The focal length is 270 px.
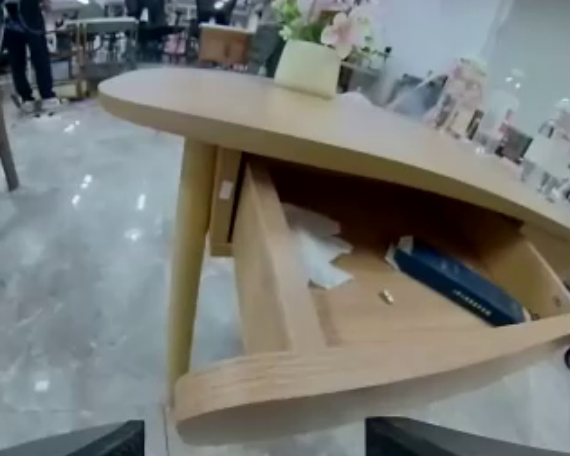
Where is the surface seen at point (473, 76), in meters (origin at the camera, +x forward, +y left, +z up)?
(0.493, -0.380, 0.322)

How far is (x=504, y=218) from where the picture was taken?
316mm

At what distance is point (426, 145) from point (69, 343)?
0.67m

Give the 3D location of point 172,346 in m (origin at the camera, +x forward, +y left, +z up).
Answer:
(0.320, 0.150, -0.155)

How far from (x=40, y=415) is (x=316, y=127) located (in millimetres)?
576

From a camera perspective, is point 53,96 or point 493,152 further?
point 53,96

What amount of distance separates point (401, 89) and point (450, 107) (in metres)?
3.14

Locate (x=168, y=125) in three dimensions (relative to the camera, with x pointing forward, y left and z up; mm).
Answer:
(165, 71, 68)

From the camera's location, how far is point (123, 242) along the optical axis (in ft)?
2.27

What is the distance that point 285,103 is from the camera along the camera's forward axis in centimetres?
27.3

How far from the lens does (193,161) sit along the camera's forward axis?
23.0 centimetres

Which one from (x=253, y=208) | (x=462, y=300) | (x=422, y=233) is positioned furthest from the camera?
(x=422, y=233)

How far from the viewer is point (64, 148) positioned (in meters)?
1.17

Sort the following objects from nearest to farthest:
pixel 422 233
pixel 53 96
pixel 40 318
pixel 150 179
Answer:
pixel 422 233 → pixel 40 318 → pixel 150 179 → pixel 53 96

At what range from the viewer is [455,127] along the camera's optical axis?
0.55 meters

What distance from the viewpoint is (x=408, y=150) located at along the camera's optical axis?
9.11 inches

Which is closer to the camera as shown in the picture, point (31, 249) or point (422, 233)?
point (422, 233)

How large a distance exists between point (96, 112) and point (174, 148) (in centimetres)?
107.4

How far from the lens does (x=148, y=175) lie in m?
1.06

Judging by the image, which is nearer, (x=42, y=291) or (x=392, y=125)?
(x=392, y=125)

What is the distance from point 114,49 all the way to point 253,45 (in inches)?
59.06

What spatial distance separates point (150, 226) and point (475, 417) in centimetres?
101.2

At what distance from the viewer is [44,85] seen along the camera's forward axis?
1.79 metres
